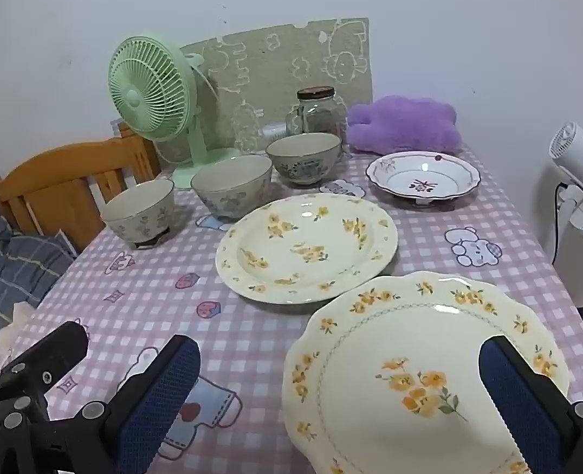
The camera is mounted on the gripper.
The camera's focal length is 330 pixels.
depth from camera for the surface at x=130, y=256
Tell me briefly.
47.5 centimeters, roughly.
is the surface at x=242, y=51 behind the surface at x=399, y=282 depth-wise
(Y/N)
Y
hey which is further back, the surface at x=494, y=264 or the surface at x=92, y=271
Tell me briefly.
Farther: the surface at x=92, y=271
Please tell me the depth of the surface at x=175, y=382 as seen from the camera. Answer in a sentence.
I'd say 8.6 centimeters.
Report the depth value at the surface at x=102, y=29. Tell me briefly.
Somewhere near 63.8 centimeters.
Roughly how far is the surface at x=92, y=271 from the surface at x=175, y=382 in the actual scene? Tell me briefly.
Approximately 46.8 centimeters.
